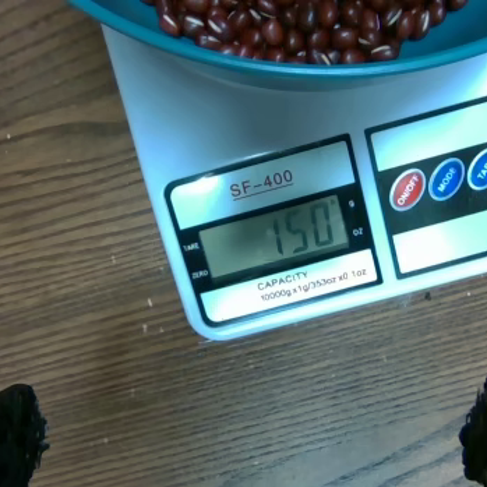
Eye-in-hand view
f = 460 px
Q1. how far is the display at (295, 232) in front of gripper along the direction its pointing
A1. About 8.0 centimeters

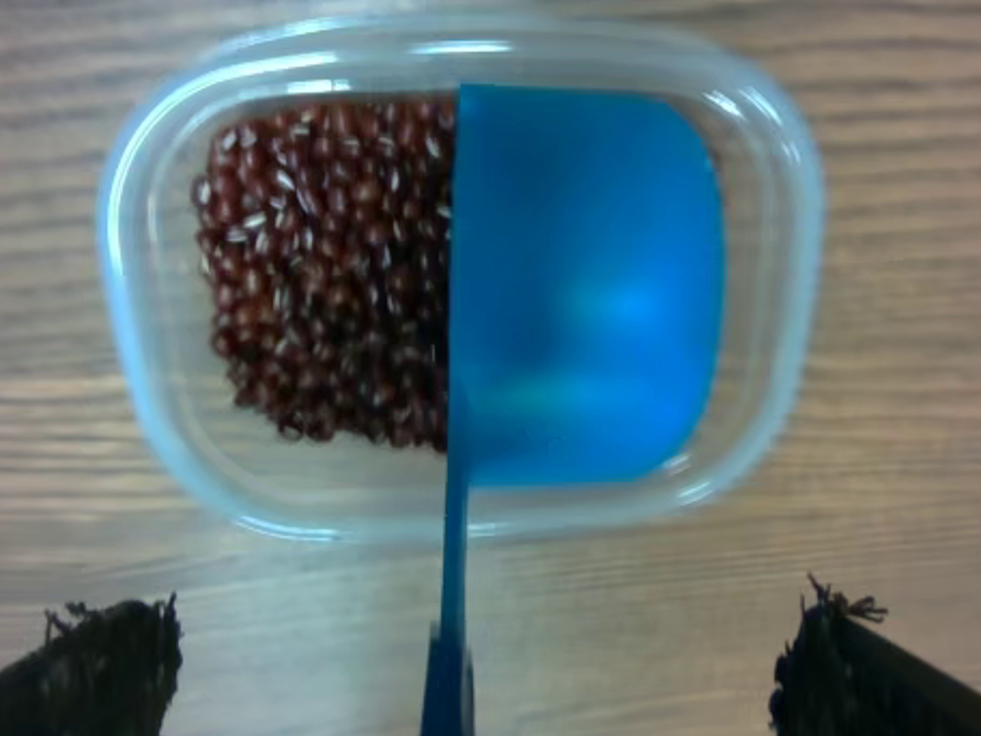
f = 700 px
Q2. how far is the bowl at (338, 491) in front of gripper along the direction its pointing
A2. About 14.3 centimeters

